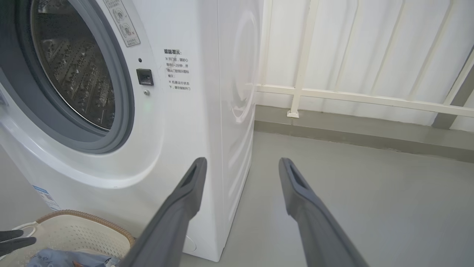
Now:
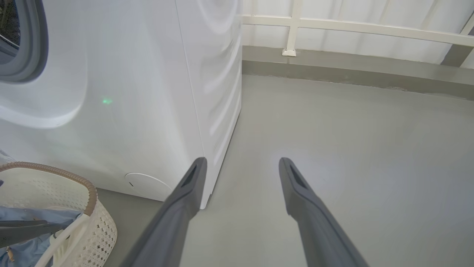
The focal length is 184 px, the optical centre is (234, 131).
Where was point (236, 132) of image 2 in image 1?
[246, 187]
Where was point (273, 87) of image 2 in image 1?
[279, 145]
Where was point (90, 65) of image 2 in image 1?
[161, 155]
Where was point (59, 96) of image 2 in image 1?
[123, 165]
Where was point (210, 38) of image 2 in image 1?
[236, 128]
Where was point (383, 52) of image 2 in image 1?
[377, 115]
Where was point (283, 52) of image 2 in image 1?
[288, 114]
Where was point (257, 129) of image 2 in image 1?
[264, 185]
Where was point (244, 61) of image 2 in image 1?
[254, 120]
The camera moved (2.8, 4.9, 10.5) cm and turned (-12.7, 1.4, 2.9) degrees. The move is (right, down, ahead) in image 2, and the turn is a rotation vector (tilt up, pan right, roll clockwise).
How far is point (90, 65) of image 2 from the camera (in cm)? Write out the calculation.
Match in image 1: (161, 155)
Lens distortion: small
With the camera's turn undone = (161, 155) rotated by (12.7, -1.4, -2.9) degrees = (157, 118)
Shift in x = 157 - 90 = 67 px
Pixels from centre = 157 - 234 = -77 px
Depth = (focal length * move right - pixels from centre * move ahead) / shift = (184 * 2.8 - (-77) * 10.5) / 67 = (515.2 - (-808.5)) / 67 = 1323.7 / 67 = 19.8 cm
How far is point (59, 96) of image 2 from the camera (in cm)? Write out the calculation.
Match in image 1: (123, 165)
Lens distortion: too large to triangulate
Depth: about 26.0 cm
